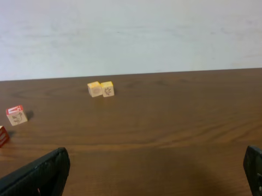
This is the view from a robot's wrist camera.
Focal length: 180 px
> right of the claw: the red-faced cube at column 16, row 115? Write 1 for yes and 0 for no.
0
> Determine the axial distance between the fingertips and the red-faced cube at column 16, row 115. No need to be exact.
246 mm
